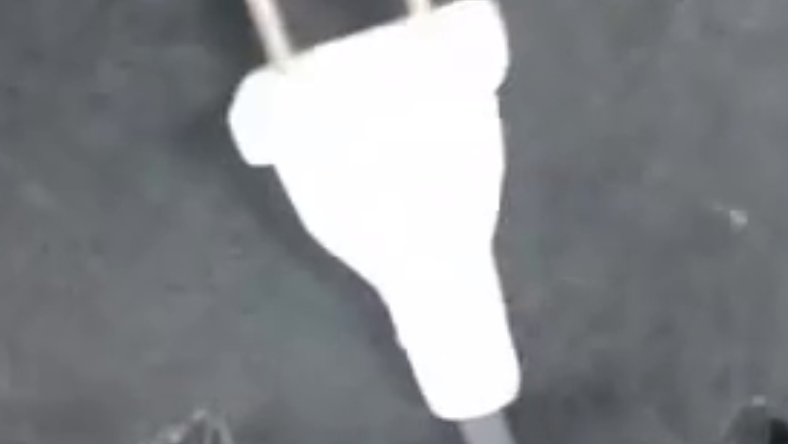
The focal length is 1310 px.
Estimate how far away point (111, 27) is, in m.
0.119
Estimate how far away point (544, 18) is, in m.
0.119
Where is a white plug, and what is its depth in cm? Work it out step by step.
Location: (376, 128)
Opposite edges: (245, 154), (501, 145)
Size in pixels = √((501 − 245)² + (154 − 145)²) = 256 px
Actual size ≈ 2.3 cm
Distance from the camera = focal length × actual size / size in pixels = 1310 × 2.3 / 256 = 11.8 cm
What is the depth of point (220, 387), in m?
0.137
